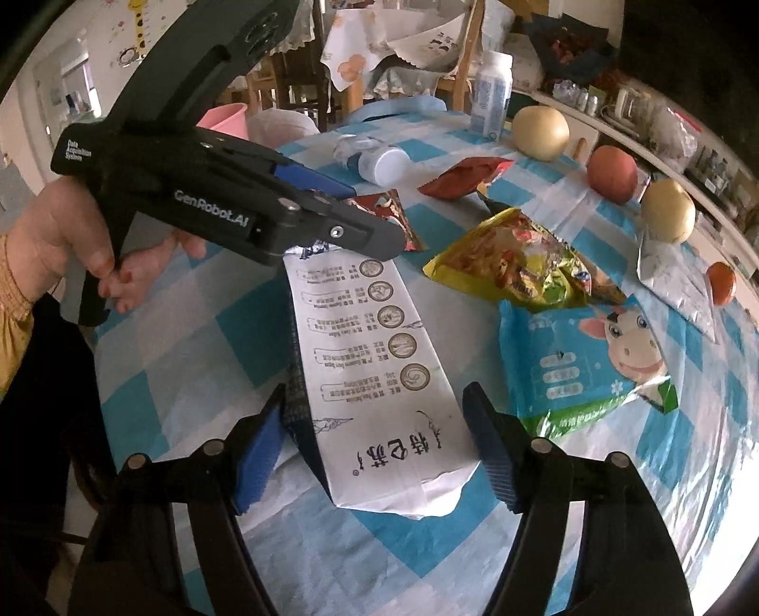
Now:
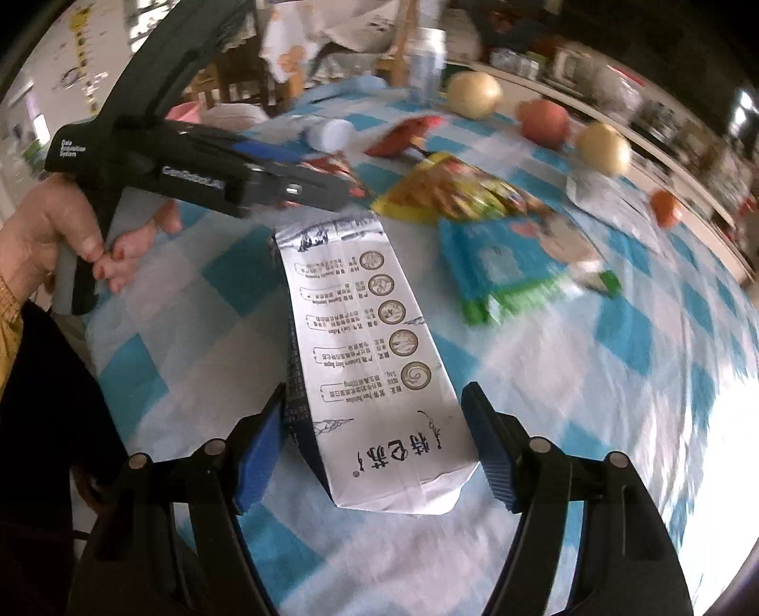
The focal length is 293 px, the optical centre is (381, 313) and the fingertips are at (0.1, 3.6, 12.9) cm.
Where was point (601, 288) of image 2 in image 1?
[657, 401]
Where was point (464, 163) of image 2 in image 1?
[532, 224]
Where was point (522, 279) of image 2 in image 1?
[582, 399]
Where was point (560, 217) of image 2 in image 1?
[630, 309]
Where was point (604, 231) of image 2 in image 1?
[664, 312]
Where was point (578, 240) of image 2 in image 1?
[648, 346]
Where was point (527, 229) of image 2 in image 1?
[595, 327]
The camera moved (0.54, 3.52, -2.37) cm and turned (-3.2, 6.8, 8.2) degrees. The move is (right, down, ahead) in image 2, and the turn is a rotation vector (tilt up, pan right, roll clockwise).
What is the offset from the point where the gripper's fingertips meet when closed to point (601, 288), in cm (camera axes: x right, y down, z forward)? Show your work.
Match in image 1: (657, 401)
Lens distortion: too large to triangulate
Depth by eye ≈ 13.5 cm
Right of the camera ≈ 12.8 cm
Down from the camera ≈ -1.5 cm
Offset = (right, down, depth) - fingertips = (12.8, -1.5, 13.5) - (0.1, 3.6, 12.9) = (12.7, -5.1, 0.6) cm
Between the fingers? no
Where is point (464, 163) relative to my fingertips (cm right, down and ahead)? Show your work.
Match in image 1: (532, 224)
Lens distortion: too large to triangulate
Depth by eye ≈ 18.5 cm
Right of the camera ≈ 5.9 cm
Down from the camera ≈ -10.9 cm
Offset = (right, down, depth) - fingertips = (5.9, -10.9, 18.5) - (0.1, 3.6, 12.9) = (5.8, -14.5, 5.6) cm
Between the fingers? no
